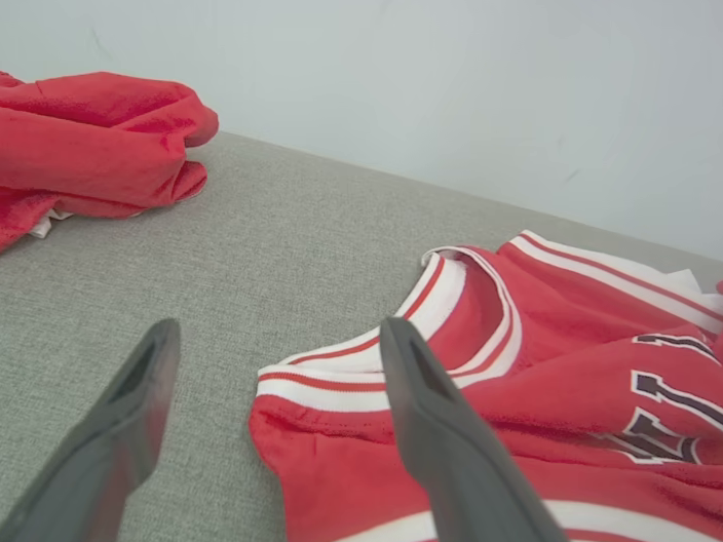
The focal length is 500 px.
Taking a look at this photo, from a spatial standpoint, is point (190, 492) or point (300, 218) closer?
point (190, 492)

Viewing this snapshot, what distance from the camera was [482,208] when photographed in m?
0.45

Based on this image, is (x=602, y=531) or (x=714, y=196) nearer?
(x=602, y=531)

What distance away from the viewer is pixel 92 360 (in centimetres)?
19.2

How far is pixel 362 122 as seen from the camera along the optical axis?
622 millimetres

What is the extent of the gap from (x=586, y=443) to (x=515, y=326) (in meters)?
0.07

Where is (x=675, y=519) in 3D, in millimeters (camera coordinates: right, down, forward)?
(113, 90, 191)

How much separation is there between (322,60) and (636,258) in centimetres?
37.7

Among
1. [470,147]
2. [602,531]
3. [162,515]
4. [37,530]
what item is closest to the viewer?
[37,530]

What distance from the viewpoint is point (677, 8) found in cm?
57.7

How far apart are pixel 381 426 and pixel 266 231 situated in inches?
6.03

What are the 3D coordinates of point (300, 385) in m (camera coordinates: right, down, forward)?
(-0.024, 0.045, 0.195)

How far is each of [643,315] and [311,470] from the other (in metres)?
0.22

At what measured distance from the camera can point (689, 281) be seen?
0.34m

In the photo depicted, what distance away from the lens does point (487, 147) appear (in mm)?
639

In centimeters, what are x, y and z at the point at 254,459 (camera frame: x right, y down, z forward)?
(-4.0, 7.1, 18.0)

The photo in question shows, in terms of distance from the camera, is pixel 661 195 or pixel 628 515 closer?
pixel 628 515

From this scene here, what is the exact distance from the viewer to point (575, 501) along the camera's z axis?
18.7 cm

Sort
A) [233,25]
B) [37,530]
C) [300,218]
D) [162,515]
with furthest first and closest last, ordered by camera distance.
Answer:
[233,25], [300,218], [162,515], [37,530]

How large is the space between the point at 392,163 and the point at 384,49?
0.416 feet

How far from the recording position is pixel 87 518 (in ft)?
0.20

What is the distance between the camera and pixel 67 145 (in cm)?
22.4

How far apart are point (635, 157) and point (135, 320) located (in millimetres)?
620
